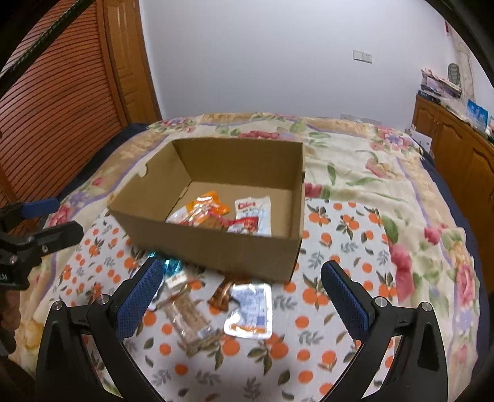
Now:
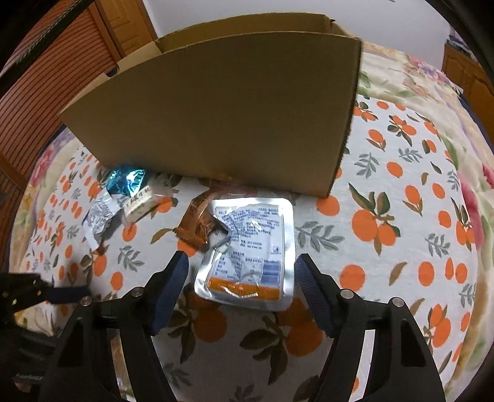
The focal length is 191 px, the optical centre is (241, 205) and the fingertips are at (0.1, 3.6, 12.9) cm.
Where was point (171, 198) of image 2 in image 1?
[200, 281]
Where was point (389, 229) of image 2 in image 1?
[324, 297]
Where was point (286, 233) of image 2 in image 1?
[267, 302]
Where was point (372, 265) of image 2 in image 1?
[313, 316]
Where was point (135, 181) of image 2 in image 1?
[172, 266]
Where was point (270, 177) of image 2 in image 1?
[258, 273]
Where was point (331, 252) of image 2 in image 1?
[290, 310]
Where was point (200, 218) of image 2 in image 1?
[224, 296]
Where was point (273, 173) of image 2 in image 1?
[260, 273]
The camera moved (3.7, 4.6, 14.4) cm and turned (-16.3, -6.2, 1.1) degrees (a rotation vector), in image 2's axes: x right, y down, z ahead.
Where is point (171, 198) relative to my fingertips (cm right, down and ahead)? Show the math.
In image 1: (200, 281)
Lens distortion: small
With the camera's turn undone = (200, 281) rotated by (16.3, 6.2, -1.1) degrees = (224, 223)
Parallax in x = 224 - 171 = 53 px
Pixels from centre = 224 - 241 = -17 px
Depth = (focal length * move right - pixels from centre * move ahead) / parallax = (191 * 3.7 - (-17) * 14.4) / 53 = (706.7 - (-244.8)) / 53 = 951.5 / 53 = 18.0 cm
Right of the camera ≈ -7.0 cm
Down from the camera ≈ -0.7 cm
Offset = (right, down, depth) - fingertips = (-7.0, -0.7, 18.0) - (0.1, 3.6, 12.9) = (-7.1, -4.3, 5.1) cm
Between the fingers? no
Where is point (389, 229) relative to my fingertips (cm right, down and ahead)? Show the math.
In image 1: (324, 297)
Lens distortion: too large to triangulate
Depth ≈ 12.3 cm
Right of the camera ≈ 12.4 cm
Down from the camera ≈ 2.0 cm
Offset = (right, down, depth) - fingertips = (12.4, 2.0, 12.3) - (0.1, 3.6, 12.9) = (12.3, -1.6, -0.6) cm
Between the fingers? no
